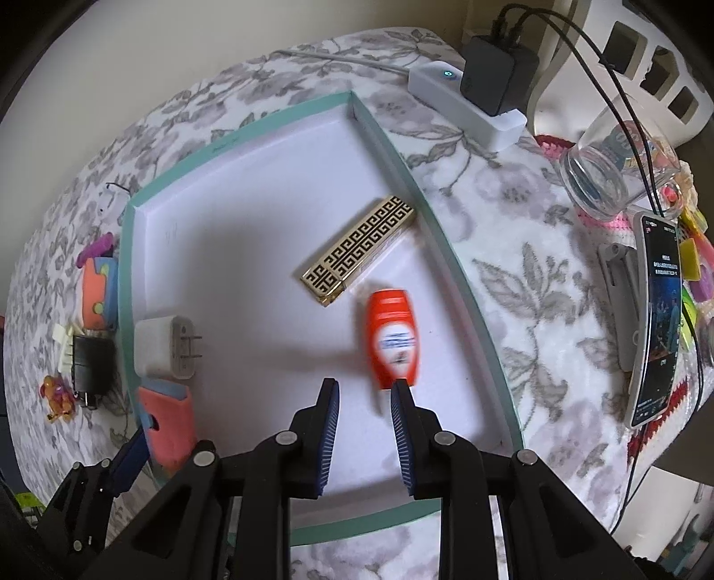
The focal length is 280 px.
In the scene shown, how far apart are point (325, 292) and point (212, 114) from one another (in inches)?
11.07

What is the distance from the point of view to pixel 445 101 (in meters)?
0.180

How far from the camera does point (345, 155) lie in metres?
0.188

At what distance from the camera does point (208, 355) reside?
165 mm

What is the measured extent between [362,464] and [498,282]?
141 mm

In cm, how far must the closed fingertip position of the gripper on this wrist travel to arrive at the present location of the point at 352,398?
2.8

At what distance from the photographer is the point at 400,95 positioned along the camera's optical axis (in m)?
0.203

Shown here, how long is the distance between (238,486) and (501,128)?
0.263 metres

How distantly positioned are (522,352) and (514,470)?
0.369 feet

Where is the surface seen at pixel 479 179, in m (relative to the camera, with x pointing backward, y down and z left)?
(-0.178, -0.103, -0.089)

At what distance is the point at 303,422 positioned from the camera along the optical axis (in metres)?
0.088

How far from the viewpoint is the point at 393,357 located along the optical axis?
0.136 meters

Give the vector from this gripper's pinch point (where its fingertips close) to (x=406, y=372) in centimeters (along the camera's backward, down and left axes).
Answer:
(-0.6, -0.7, -2.1)

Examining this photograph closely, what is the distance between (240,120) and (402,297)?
254mm

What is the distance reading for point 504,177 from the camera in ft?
0.582

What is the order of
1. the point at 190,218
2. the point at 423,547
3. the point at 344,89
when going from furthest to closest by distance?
1. the point at 344,89
2. the point at 190,218
3. the point at 423,547

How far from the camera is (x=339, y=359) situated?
158 millimetres

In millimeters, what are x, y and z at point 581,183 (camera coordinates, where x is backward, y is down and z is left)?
(-172, -121, -203)

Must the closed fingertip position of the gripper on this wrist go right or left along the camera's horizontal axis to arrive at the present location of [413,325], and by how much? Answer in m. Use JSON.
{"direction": "right", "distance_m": 0.025}

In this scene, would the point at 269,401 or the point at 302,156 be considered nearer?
the point at 269,401

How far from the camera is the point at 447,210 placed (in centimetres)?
17.5

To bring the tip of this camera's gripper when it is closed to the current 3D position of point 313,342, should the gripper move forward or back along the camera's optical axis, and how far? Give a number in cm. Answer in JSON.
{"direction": "forward", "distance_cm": 3.2}

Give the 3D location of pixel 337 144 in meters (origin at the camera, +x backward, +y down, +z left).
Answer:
(-0.191, -0.137, 0.020)

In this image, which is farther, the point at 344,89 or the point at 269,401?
the point at 344,89

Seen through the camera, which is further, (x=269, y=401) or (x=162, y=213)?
(x=162, y=213)

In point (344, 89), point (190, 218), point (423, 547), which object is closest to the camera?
point (423, 547)

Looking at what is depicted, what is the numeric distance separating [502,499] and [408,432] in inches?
1.50
